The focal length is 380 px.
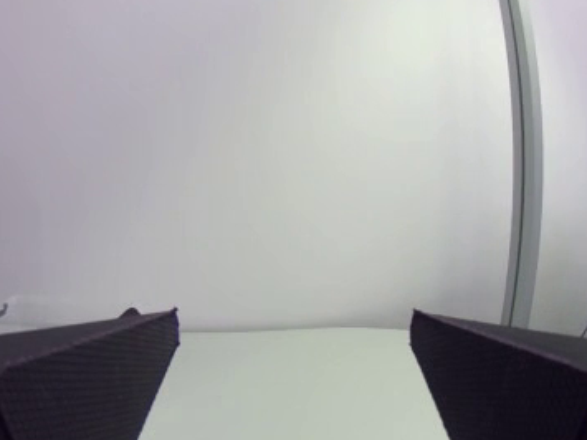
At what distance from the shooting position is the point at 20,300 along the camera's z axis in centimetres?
53.8

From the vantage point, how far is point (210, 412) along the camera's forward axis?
0.54 meters

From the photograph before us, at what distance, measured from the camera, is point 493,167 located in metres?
0.88

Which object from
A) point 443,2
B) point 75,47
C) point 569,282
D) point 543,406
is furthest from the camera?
point 569,282

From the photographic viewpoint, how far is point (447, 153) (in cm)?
86.3

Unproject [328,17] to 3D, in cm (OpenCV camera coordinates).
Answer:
(8.0, -47.4, 78.7)

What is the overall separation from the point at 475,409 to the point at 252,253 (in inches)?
31.39

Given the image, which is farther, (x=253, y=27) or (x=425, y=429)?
(x=253, y=27)

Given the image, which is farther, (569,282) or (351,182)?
(569,282)

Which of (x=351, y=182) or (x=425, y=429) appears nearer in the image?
(x=425, y=429)

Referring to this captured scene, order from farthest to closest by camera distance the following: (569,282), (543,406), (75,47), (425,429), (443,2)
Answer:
1. (569,282)
2. (443,2)
3. (75,47)
4. (425,429)
5. (543,406)

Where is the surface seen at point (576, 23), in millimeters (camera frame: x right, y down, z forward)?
(938, -660, 861)

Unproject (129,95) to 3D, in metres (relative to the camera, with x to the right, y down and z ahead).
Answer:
(-0.373, -0.285, 0.768)

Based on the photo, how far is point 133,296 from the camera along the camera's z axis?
2.753ft

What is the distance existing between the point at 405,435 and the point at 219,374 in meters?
0.36

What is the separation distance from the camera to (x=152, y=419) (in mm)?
503

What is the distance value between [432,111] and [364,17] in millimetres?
281

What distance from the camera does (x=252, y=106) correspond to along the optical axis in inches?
31.59

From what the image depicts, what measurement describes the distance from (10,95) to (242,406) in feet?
3.00

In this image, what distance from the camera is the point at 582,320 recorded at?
102.8cm

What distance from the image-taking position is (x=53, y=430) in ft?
0.15

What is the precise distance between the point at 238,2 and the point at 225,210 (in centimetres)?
48.9

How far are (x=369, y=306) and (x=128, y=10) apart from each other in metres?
0.94
